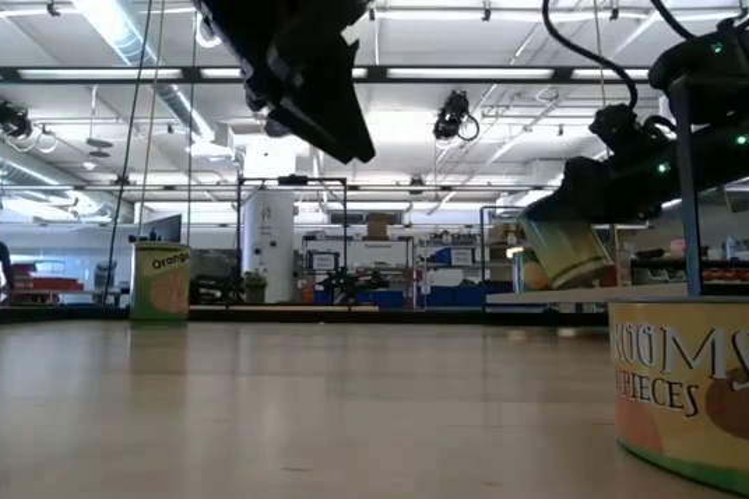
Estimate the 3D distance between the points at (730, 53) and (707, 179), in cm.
10.8
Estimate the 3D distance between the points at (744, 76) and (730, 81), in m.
0.01
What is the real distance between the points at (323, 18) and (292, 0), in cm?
8.0
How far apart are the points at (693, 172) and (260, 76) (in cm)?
39.7
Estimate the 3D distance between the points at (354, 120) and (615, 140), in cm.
31.5
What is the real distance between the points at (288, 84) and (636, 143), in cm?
35.0
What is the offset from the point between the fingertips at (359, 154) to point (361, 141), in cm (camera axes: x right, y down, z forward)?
-0.2, -0.2, -3.3
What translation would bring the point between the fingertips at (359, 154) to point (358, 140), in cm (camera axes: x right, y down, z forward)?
-0.4, -0.2, -3.4
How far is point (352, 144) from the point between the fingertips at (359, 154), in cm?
3.6
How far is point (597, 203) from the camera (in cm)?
41.8
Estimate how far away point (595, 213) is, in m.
0.42
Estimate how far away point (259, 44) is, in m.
0.30
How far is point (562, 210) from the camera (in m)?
0.49
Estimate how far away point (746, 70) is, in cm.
39.4
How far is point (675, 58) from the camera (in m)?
0.42
